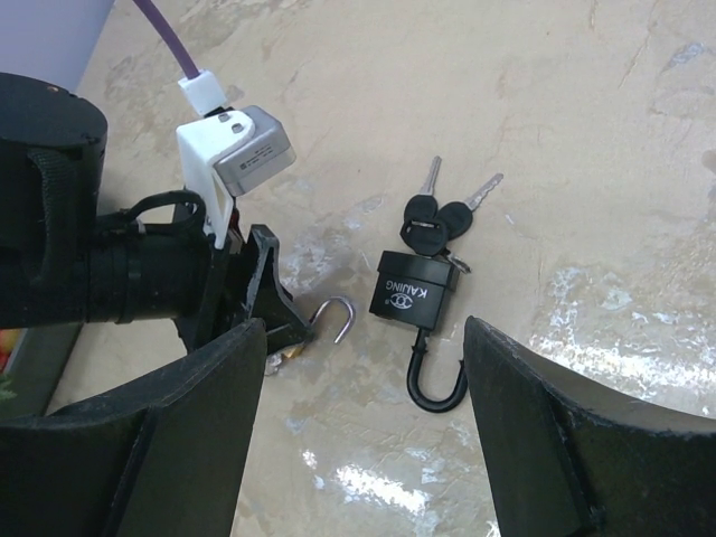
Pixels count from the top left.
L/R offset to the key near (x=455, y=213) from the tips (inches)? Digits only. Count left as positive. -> -2.7
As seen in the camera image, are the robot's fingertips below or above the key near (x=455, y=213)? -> below
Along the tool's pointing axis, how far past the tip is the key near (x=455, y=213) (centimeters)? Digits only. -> 16.4
